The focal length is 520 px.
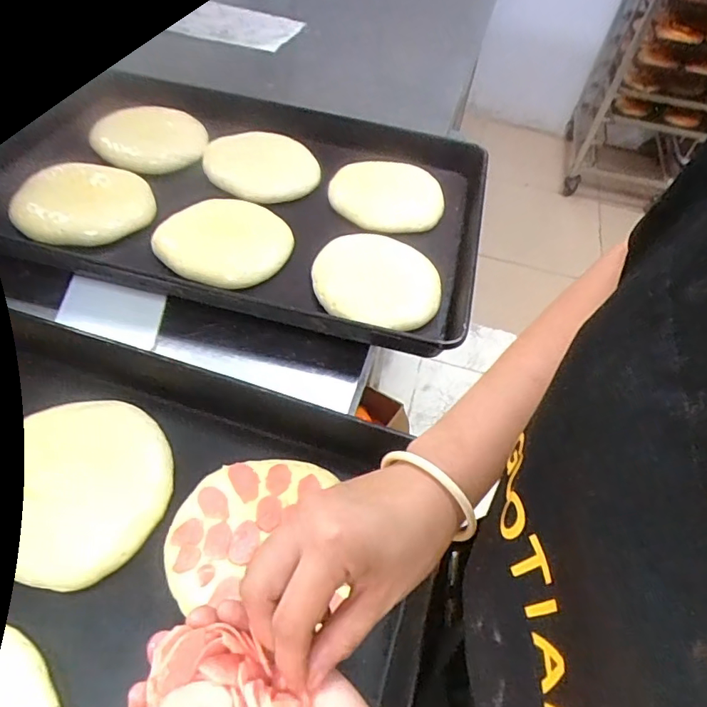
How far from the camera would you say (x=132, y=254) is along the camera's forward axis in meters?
0.557

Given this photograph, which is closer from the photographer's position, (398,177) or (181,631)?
(181,631)

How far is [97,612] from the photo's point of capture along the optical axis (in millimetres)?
366

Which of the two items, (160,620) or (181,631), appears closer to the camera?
(181,631)

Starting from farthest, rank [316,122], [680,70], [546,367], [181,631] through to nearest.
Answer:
1. [680,70]
2. [316,122]
3. [546,367]
4. [181,631]

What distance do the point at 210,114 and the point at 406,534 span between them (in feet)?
2.306

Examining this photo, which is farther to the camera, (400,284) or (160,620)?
(400,284)

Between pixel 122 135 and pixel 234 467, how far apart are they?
519 mm

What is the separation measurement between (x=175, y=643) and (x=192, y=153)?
0.639 m

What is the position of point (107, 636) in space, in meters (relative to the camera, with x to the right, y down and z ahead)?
(-0.170, 0.195, 0.358)

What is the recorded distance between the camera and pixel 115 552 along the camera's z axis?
380mm

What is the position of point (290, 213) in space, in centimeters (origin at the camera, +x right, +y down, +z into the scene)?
(-7.9, -17.5, 64.7)

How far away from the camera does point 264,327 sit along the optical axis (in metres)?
0.537

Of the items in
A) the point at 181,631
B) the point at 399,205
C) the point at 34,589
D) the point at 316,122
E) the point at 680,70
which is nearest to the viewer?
the point at 181,631

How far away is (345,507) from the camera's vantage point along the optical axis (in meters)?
0.239

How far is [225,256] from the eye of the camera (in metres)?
0.575

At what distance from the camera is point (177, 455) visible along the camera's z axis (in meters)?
0.438

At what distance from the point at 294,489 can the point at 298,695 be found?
17.8cm

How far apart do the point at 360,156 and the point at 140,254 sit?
0.351 meters

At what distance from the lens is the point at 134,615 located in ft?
1.203

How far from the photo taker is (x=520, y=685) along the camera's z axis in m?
0.179

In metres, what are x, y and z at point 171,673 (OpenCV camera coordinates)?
(-0.081, 0.143, 0.231)

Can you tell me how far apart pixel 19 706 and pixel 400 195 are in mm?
625
